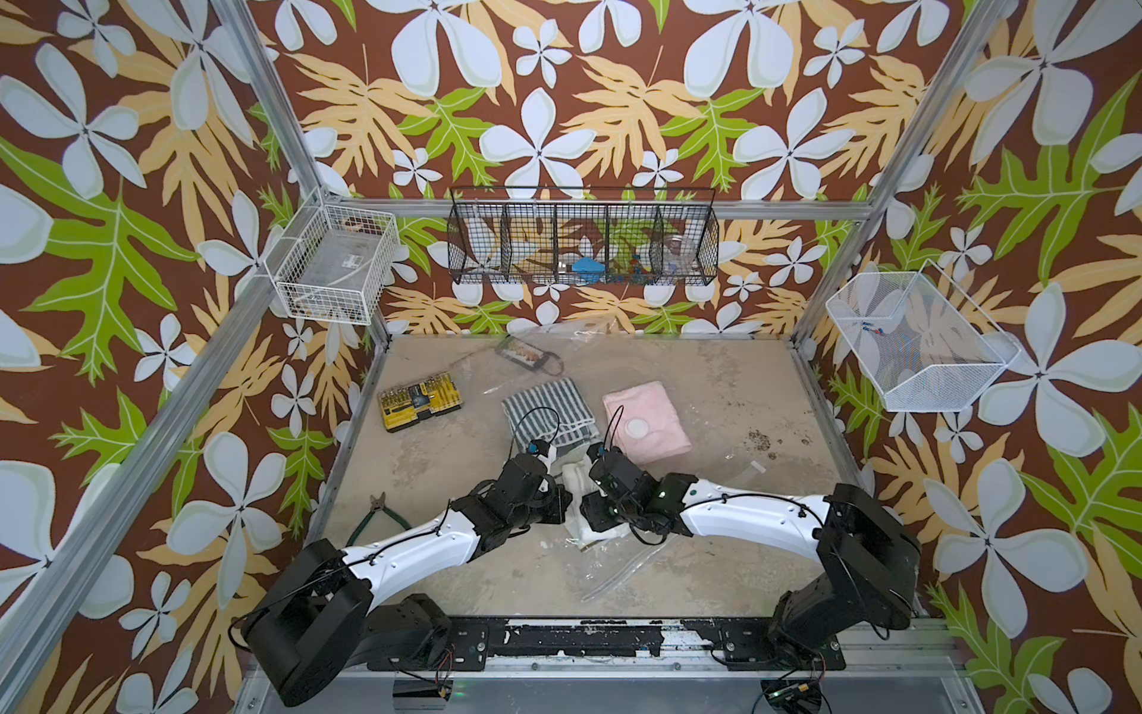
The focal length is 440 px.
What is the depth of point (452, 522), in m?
0.59
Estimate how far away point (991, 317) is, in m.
0.69
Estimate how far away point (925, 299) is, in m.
0.82
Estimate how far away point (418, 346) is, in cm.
123.4
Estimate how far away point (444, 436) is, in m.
1.03
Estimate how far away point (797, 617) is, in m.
0.60
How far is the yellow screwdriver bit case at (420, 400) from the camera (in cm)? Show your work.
Endpoints: (382, 413), (459, 387)
Real size ≈ 18.8 cm
Size in the image = sqrt((459 - 382)^2 + (413 - 387)^2) = 81 px
Depth = focal length * real size / size in the image = 440 * 18.8 / 81 = 102.1 cm
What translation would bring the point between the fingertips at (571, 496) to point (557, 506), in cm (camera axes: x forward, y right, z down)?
-10.5, -2.4, -1.2
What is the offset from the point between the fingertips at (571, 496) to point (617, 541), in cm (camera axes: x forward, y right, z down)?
1.9, 9.3, 9.6
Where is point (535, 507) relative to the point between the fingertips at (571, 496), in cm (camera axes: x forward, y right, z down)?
-13.4, -6.0, -1.7
